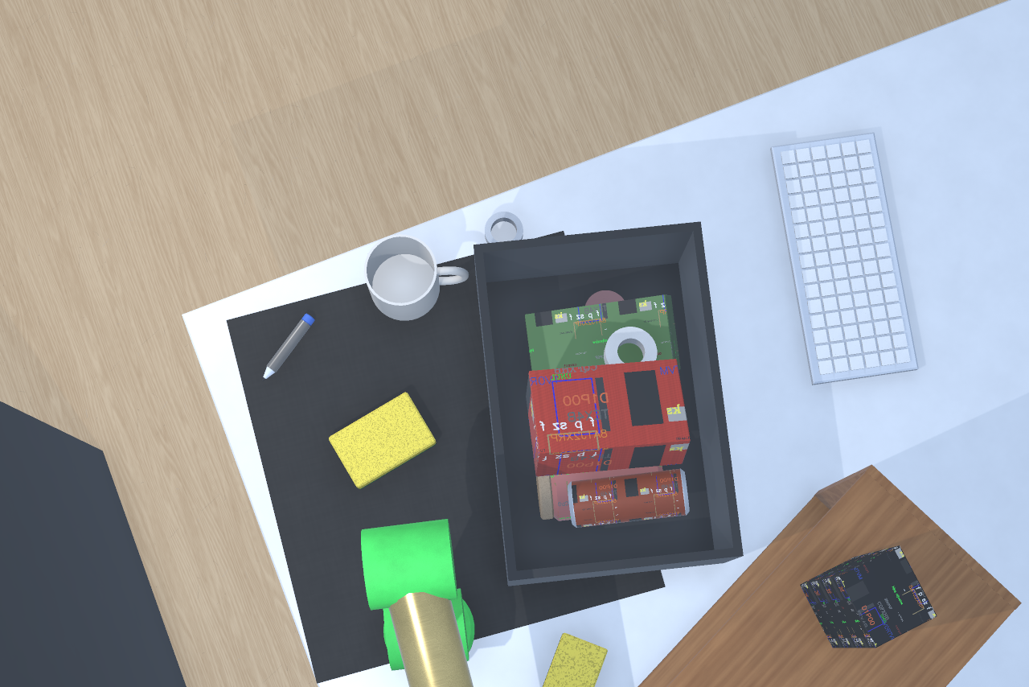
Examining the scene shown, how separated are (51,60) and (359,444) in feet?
3.916

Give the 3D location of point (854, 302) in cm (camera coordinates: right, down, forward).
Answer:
(41.5, -5.1, 210.6)

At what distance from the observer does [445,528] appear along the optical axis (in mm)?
1721

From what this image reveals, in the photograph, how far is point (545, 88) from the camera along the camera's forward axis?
2.902 metres

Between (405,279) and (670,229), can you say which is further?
(405,279)

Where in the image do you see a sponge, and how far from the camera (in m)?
[382,440], 2.060 m

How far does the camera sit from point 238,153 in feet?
9.445

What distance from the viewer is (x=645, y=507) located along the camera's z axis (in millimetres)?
1939

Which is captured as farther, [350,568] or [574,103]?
[574,103]

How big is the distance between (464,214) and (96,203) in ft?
3.166

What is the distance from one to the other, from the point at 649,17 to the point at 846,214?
91.2 cm

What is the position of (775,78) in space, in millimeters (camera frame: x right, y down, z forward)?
(440, -447, 2908)

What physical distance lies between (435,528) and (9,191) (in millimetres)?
1441

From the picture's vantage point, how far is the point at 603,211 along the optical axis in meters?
2.138

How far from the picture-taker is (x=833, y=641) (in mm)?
1727

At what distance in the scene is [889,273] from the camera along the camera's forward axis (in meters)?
2.112

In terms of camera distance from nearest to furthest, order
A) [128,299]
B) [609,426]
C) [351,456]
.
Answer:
[609,426]
[351,456]
[128,299]

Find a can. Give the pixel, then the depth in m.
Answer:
(628, 498), 1.939 m

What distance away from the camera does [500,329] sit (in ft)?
6.915
